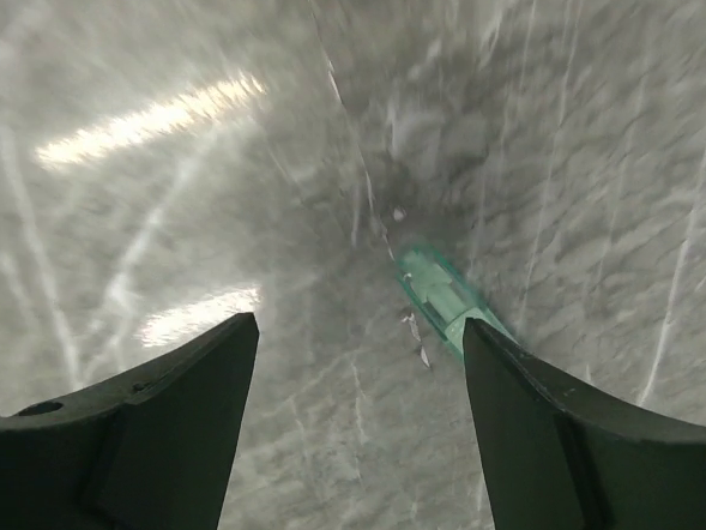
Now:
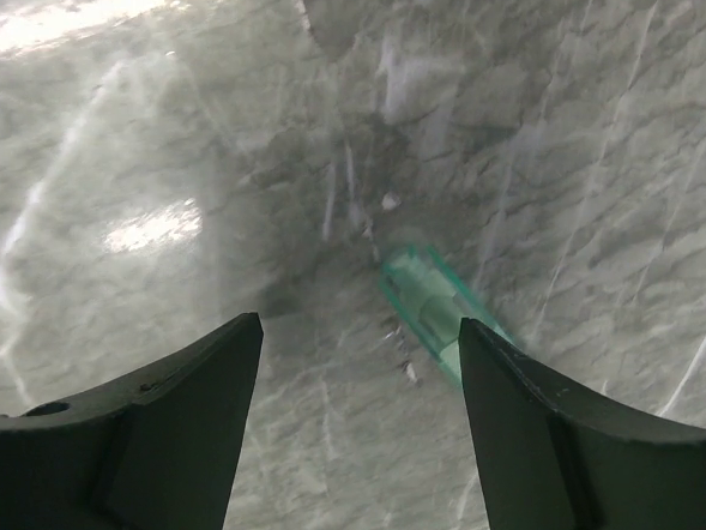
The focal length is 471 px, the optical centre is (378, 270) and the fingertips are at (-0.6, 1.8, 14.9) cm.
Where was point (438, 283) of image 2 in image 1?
[439, 274]
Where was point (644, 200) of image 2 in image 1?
[588, 207]
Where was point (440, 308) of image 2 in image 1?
[443, 294]
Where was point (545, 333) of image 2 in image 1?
[530, 320]
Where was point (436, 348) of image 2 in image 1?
[442, 328]
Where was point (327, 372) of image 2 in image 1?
[357, 357]
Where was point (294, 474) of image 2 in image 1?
[332, 458]
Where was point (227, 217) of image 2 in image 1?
[282, 229]
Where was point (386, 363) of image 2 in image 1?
[404, 349]
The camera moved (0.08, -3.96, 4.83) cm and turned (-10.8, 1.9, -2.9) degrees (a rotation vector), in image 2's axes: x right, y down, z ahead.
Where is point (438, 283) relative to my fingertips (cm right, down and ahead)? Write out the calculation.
Match in image 1: (439, 274)
Lens distortion: small
Corrected for the turn = (439, 274) rotated by (10.8, -1.9, 2.9) degrees = (426, 187)
Parallax in y = 187 - 283 = -96 px
Pixels from centre = 187 - 270 = -83 px
Depth = (focal length * move down - pixels from centre * move ahead) / parallax = (471 * (-3.96) - (-83) * 4.83) / (-96) = (-1865.16 - (-400.89)) / (-96) = -1464.27 / (-96) = 15.3 cm
Right of the camera = (x - centre x) * depth / focal length = (438 - 378) * 15.3 / 471 = 1.9 cm
Down from the camera = (y - centre y) * depth / focal length = (283 - 270) * 15.3 / 471 = 0.4 cm
Offset = (right, down, depth) - fingertips = (1.9, 0.4, 15.3) - (-0.6, 1.8, 14.9) = (2.5, -1.4, 0.4) cm
Would closing now pinch that exact spot? maybe
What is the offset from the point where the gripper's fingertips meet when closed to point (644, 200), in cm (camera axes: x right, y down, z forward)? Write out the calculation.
Match in image 1: (588, 207)
Lens distortion: small
Corrected for the turn = (588, 207) rotated by (10.8, -1.9, 2.9) degrees = (583, 126)
Parallax in y = 126 - 200 = -74 px
Pixels from centre = 126 - 270 = -144 px
Depth = (focal length * move down - pixels from centre * move ahead) / parallax = (471 * (-3.96) - (-144) * 4.83) / (-74) = (-1865.16 - (-695.52)) / (-74) = -1169.64 / (-74) = 15.8 cm
Right of the camera = (x - centre x) * depth / focal length = (644 - 378) * 15.8 / 471 = 8.9 cm
Down from the camera = (y - centre y) * depth / focal length = (200 - 270) * 15.8 / 471 = -2.3 cm
Offset = (right, down, depth) - fingertips = (8.9, -2.3, 15.8) - (-0.6, 1.8, 14.9) = (9.5, -4.1, 0.9) cm
Would closing now pinch that exact spot? no
